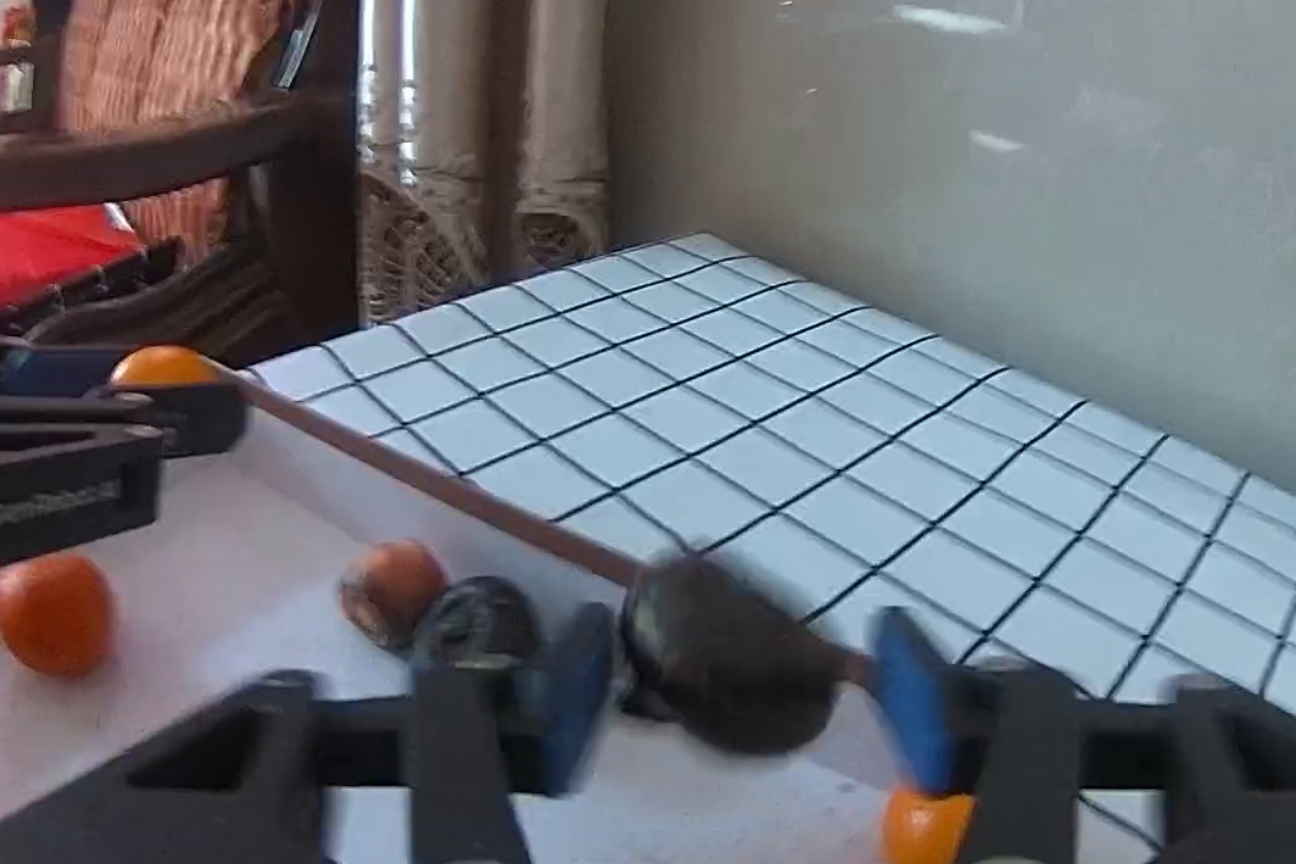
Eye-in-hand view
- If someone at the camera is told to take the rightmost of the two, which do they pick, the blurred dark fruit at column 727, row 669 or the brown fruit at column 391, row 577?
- The blurred dark fruit
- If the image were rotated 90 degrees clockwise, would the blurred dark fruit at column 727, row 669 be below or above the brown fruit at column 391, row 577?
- Below
